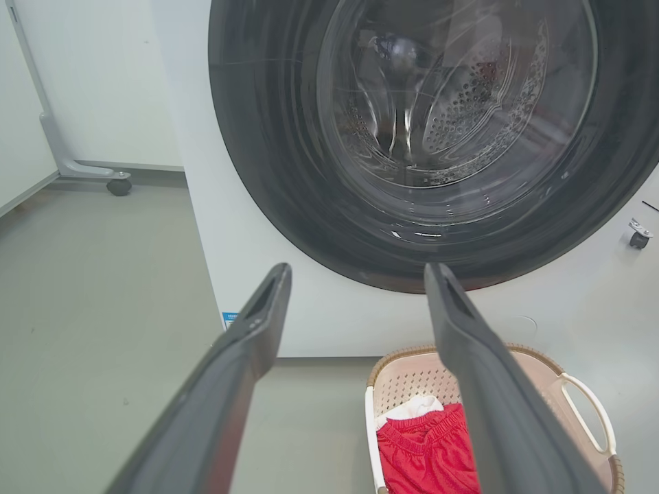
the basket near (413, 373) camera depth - 49.5 cm
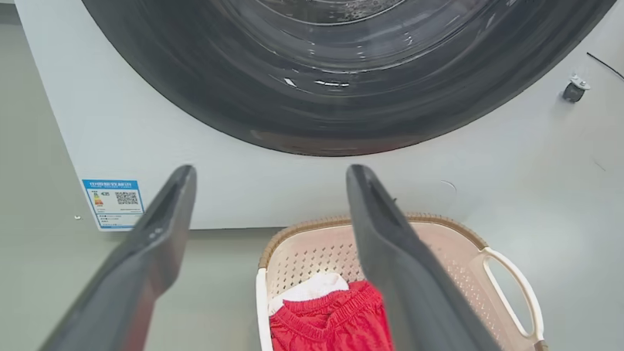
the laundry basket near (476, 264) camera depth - 51.0 cm
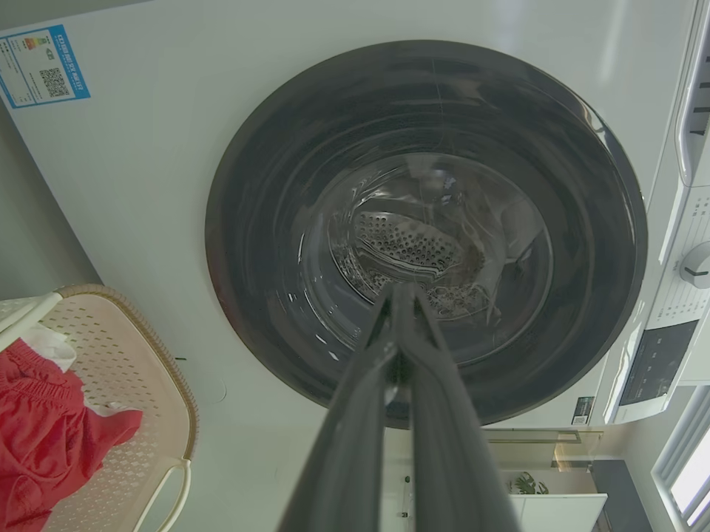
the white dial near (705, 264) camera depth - 37.7 cm
